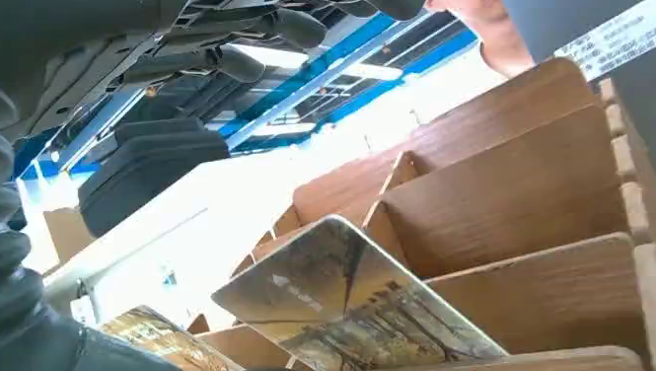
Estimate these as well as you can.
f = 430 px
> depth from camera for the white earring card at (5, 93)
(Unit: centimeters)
not in view
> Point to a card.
(352, 301)
